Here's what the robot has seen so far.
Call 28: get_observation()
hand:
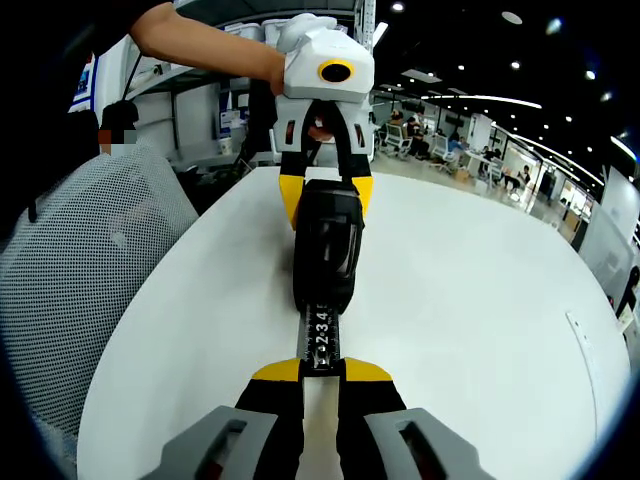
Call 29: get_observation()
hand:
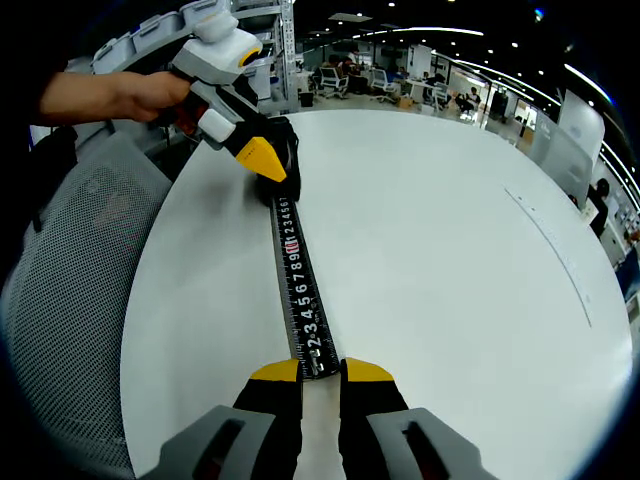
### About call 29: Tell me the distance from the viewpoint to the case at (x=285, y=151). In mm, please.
194

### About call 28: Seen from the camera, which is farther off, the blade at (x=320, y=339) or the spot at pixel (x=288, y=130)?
spot at pixel (x=288, y=130)

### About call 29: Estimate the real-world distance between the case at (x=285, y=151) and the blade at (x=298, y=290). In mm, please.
140

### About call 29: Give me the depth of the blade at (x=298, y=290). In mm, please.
143

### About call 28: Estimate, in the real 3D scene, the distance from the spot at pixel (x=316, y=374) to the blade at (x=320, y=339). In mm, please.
24

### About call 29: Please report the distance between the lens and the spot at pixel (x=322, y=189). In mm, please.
244

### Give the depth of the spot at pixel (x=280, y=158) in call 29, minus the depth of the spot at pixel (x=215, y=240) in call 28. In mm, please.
-40

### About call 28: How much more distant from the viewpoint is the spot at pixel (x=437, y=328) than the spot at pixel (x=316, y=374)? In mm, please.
40

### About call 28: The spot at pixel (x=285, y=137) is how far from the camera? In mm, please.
161

